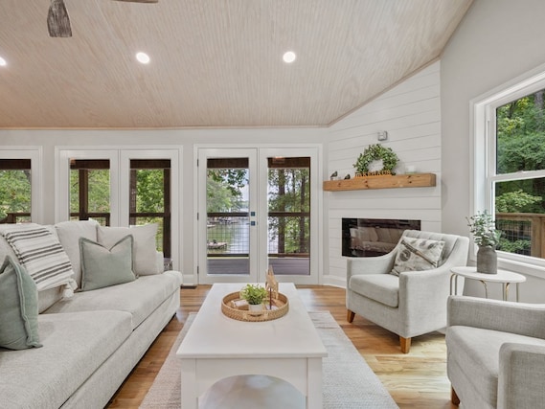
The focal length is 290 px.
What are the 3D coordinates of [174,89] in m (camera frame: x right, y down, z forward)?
(-1.19, -1.40, 3.44)

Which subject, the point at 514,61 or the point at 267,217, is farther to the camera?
the point at 267,217

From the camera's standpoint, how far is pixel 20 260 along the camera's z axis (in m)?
1.70

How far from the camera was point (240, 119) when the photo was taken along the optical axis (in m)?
4.00

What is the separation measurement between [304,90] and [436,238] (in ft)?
7.19

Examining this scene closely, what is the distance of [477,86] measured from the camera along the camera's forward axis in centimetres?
266

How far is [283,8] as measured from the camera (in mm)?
2571

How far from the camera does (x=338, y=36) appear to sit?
2858 mm

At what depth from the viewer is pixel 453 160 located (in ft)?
9.70

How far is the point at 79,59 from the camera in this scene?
3021mm

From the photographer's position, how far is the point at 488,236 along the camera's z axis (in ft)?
7.13

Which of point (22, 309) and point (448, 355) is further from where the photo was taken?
point (448, 355)

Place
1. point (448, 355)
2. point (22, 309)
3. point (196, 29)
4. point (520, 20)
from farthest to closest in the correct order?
point (196, 29) → point (520, 20) → point (448, 355) → point (22, 309)

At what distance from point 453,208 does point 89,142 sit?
4755 millimetres

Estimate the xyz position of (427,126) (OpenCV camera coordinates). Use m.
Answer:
(1.70, -0.85, 3.23)

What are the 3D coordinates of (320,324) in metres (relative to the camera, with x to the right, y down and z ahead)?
(0.46, 1.15, 2.78)

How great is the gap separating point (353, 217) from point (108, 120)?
3.66 meters

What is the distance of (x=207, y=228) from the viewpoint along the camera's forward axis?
164 inches

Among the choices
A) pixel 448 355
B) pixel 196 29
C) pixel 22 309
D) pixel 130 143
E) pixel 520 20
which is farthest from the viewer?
pixel 130 143

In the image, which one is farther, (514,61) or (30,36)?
(30,36)

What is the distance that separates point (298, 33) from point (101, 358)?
3.03 m

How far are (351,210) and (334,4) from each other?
236cm

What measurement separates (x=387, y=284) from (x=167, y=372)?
6.03 ft
